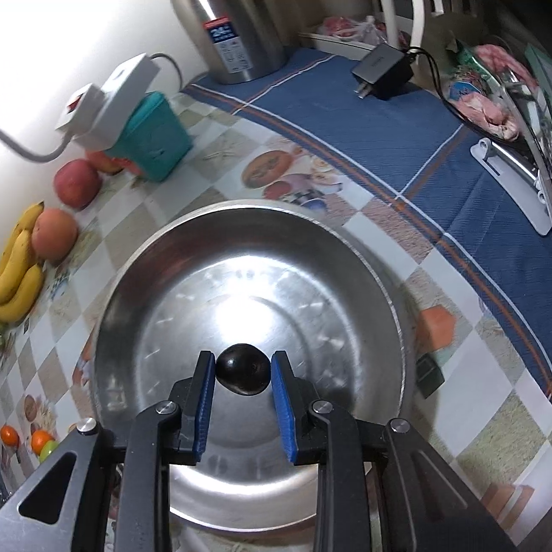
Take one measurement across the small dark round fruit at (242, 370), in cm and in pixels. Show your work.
Actual size ≈ 2.7 cm
Edges: (242, 343), (242, 395)
Apparent size = 395 - 343 = 52 px
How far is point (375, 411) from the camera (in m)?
0.13
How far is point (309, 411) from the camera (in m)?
0.07
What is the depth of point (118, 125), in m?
0.18
